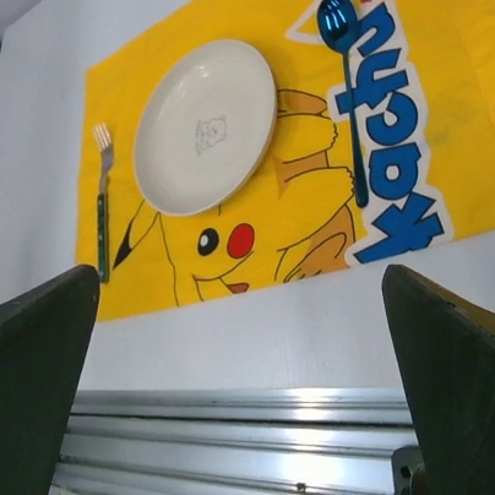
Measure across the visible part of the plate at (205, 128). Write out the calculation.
True size ~ 19.6 cm
Opposite edges: (157, 208), (253, 49)
Size in the image = sqrt((253 - 157)**2 + (208 - 49)**2) = 186 px
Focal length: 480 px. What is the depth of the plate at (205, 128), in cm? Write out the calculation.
Depth = focal length * true size / size in the image = 480 * 19.6 / 186 = 50.6 cm
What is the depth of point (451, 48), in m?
0.378
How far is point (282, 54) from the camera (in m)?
0.486
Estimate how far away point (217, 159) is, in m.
0.501
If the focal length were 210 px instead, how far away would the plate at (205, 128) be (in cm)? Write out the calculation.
Depth = focal length * true size / size in the image = 210 * 19.6 / 186 = 22.1 cm
